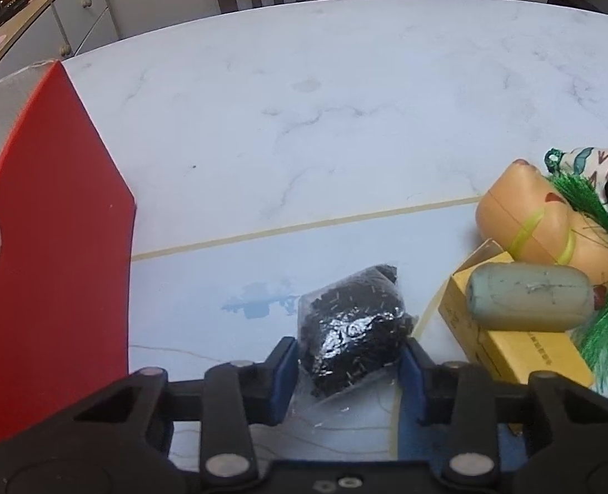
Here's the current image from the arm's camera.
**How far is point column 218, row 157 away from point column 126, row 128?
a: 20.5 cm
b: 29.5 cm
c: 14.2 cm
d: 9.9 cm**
d: 9.9 cm

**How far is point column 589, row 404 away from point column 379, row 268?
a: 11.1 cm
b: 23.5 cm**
a: 11.1 cm

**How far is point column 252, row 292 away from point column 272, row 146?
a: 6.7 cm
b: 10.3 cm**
b: 10.3 cm

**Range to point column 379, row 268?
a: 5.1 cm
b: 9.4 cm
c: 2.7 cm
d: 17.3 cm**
d: 17.3 cm

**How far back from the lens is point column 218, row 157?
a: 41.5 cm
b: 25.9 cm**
b: 25.9 cm

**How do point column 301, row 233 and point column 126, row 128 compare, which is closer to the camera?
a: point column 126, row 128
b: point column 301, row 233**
b: point column 301, row 233

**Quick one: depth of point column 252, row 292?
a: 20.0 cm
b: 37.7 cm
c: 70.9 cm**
a: 20.0 cm

